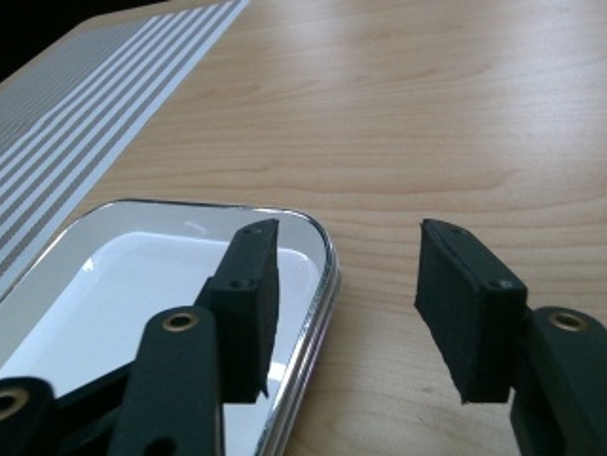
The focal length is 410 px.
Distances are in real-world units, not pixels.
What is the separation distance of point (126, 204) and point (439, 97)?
188 mm

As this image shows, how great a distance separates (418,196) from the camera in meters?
0.199

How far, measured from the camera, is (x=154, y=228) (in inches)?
8.79

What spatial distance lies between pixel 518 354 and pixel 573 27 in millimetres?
268

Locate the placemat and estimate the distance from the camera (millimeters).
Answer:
(57, 114), 408 millimeters

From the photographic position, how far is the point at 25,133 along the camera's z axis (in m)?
0.399

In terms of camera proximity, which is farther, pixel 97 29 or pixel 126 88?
pixel 97 29

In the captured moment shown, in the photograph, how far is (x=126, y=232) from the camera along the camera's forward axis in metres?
0.228

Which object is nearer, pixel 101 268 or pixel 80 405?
pixel 80 405

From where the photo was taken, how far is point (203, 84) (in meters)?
0.355

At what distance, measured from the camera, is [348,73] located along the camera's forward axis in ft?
0.970

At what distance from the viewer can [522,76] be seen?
235 mm

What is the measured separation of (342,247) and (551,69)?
16.5 cm

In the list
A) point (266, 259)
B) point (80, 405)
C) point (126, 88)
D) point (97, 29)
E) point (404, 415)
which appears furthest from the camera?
point (97, 29)

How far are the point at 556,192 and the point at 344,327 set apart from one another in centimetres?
11.0

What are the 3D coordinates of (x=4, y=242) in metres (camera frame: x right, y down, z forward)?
(-0.202, 0.010, 0.283)

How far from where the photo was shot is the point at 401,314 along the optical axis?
16.1 cm

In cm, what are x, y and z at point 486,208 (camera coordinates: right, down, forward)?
(8.2, -0.9, 18.2)
